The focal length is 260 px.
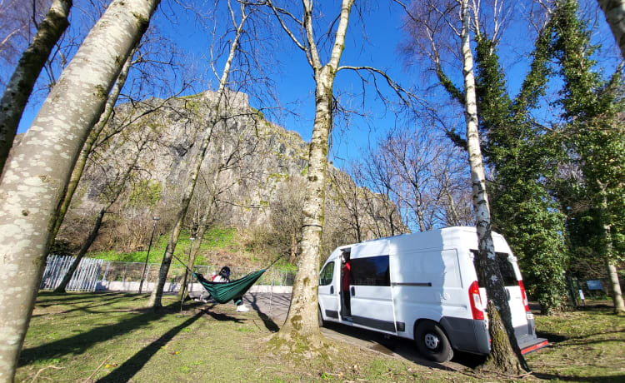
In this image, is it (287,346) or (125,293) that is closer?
(287,346)

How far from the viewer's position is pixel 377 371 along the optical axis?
143 inches

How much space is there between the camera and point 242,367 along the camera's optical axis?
3.32 m

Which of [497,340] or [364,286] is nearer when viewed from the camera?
[497,340]

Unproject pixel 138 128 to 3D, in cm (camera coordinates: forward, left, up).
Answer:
(1101, 728, 263)

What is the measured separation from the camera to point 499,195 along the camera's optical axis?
11516 millimetres

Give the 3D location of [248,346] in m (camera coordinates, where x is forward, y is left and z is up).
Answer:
(4.17, 1.01, -2.46)

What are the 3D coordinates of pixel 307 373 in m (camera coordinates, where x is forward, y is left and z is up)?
(3.31, 0.07, -2.29)

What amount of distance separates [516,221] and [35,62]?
14.2 m

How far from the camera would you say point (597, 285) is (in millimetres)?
13883

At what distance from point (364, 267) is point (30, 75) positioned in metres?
6.89

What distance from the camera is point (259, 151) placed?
1323cm

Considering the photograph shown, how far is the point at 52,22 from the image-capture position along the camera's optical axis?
326cm

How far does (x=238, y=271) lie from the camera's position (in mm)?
20422

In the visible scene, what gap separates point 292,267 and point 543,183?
1957cm

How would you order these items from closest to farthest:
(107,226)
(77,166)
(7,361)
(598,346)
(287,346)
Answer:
(7,361), (287,346), (598,346), (77,166), (107,226)

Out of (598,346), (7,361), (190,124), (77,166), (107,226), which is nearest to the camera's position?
(7,361)

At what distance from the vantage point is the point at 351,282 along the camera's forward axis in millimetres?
7117

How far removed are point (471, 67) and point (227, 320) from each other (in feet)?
27.3

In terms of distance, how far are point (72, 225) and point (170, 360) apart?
80.5 feet

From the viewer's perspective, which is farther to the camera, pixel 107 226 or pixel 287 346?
pixel 107 226

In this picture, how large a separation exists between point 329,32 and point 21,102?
659 centimetres

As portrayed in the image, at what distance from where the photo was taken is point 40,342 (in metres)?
3.93
